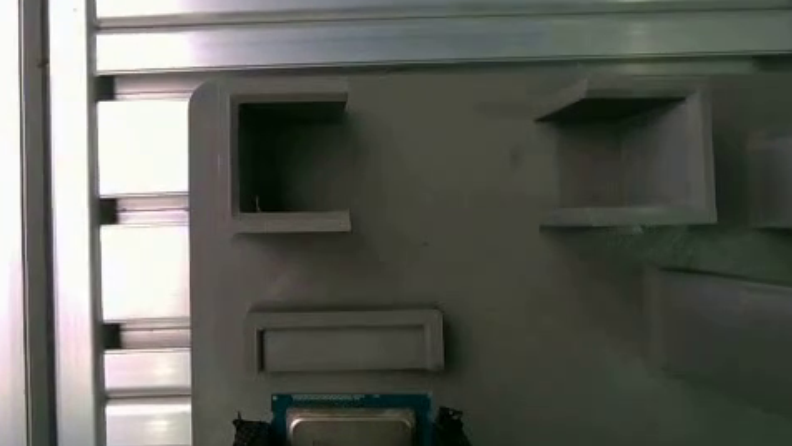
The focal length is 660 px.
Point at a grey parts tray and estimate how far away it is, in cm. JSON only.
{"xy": [436, 165], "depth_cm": 20.5}
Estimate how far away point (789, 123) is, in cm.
20.8
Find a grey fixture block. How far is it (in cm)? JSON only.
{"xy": [633, 135], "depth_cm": 19.5}
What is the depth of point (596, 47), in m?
0.215
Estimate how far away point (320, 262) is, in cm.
20.3
